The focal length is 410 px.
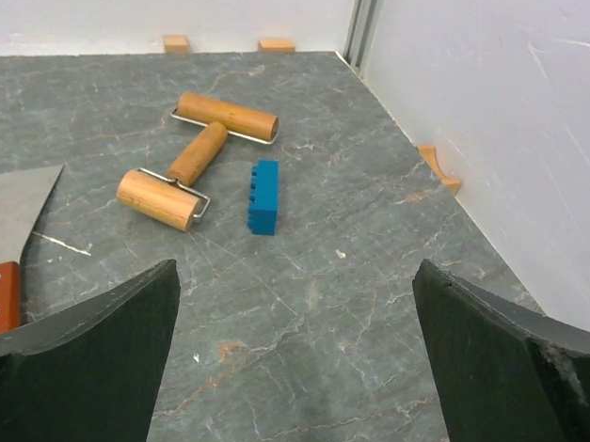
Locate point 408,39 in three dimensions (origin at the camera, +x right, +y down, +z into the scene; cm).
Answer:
(14.4, -22.9, 51.1)

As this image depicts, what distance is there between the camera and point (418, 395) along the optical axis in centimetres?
27.0

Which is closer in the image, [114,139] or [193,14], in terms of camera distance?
[114,139]

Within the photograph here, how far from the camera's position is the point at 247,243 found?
1.120 ft

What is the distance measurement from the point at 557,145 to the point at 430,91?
183 millimetres

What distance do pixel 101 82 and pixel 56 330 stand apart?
47.2 cm

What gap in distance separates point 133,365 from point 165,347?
25mm

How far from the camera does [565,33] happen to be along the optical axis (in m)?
0.320

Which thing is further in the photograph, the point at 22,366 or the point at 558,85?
the point at 558,85

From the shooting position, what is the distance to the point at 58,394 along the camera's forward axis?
0.075 meters

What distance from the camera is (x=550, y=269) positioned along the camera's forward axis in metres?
0.365

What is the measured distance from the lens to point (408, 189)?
0.416m

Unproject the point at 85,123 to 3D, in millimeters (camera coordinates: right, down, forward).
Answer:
(-217, -101, 423)

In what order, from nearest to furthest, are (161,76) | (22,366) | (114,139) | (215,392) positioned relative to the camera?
(22,366), (215,392), (114,139), (161,76)

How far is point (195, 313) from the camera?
29.1 centimetres

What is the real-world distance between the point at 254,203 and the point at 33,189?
19.4 centimetres

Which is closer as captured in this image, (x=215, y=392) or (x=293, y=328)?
(x=215, y=392)

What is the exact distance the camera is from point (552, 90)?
0.337 metres

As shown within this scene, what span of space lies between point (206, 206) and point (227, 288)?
83 mm

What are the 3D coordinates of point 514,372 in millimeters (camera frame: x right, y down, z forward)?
(43, 30, 79)

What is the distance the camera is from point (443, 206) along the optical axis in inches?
15.98

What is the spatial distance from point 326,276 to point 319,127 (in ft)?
0.691

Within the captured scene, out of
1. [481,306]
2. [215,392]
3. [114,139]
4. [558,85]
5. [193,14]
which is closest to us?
[481,306]
